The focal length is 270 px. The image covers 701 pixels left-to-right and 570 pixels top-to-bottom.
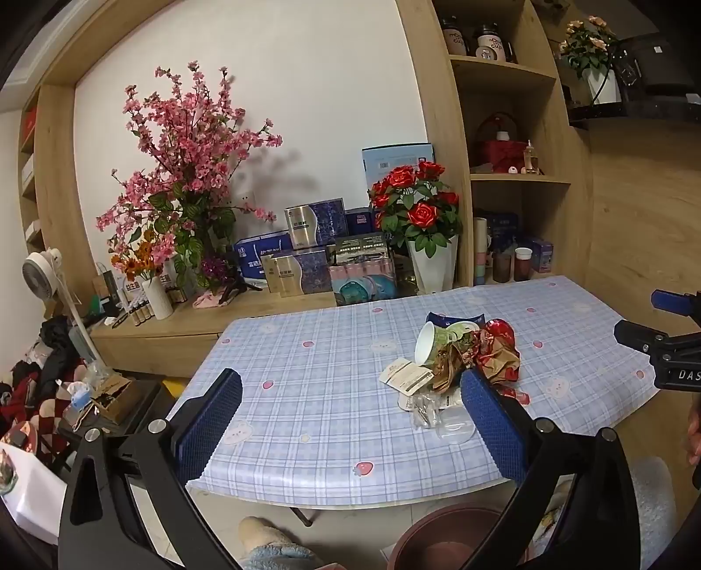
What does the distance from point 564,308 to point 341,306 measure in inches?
27.38

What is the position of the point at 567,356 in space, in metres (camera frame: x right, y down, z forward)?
(0.484, 0.145, 0.438)

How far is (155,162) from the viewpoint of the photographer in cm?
100.9

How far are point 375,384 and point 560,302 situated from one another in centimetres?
61.4

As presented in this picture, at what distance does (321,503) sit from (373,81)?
1.306 m

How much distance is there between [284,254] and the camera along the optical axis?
99.6 cm

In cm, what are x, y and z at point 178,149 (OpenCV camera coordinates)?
(-61.6, -51.3, 73.1)

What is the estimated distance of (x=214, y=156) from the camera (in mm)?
791

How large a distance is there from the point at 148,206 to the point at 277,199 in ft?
1.849

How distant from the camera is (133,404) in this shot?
0.743 metres

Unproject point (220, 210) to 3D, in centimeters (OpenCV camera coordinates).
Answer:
(-54.0, -33.9, 100.9)

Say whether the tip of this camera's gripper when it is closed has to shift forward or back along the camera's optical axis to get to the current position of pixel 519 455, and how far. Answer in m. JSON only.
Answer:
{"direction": "back", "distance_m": 0.071}

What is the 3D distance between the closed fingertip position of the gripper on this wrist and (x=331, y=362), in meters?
0.484

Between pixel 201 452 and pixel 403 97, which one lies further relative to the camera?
pixel 403 97

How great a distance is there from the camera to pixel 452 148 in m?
0.700

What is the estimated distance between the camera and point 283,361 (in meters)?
0.624

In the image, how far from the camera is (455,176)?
74.5 cm

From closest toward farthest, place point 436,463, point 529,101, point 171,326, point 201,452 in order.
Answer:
point 201,452 → point 436,463 → point 529,101 → point 171,326

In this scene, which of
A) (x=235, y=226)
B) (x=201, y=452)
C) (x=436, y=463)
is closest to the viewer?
(x=201, y=452)

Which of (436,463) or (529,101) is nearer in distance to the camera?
(436,463)

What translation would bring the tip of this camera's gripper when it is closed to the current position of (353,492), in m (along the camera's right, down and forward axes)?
(0.007, 0.257, 0.182)

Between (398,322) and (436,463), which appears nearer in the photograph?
(436,463)

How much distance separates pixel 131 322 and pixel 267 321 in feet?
3.102

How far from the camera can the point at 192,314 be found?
3.456ft

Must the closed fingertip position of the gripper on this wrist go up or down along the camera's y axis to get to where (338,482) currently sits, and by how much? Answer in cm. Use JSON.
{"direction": "down", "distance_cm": 24.7}

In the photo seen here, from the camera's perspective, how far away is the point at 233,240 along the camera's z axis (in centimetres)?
117.4

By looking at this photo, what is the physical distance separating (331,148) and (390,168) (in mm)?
265
